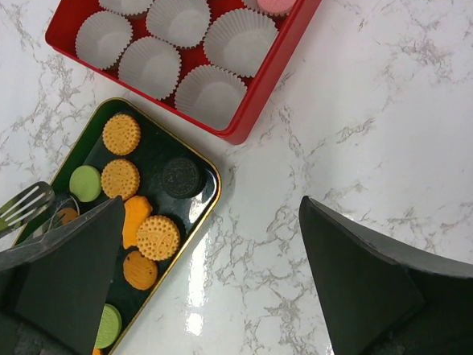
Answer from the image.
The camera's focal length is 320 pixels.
Query: In top-left-origin pixel coordinates, is the y of the orange cookie near (139, 270) minus the y of the green cookie near (85, 178) positive or negative? Answer in JSON.
Result: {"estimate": "positive"}
Query: From the camera's perspective, if the gripper moves sideways to knock the green cookie near (85, 178) aside, is the gripper side closest to the green cookie near (85, 178) its right or left? Answer in JSON.
Result: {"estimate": "left"}
Query: Which half of the photo would a careless crop have to discard to lose the green cookie near (85, 178), left or right? Answer in JSON.
Result: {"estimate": "left"}
Query: If you crop this photo from the bottom edge upward, is the green cookie near (85, 178) the last of the two to be cut away, compared with the orange cookie near (139, 270)? Answer in JSON.
Result: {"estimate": "yes"}
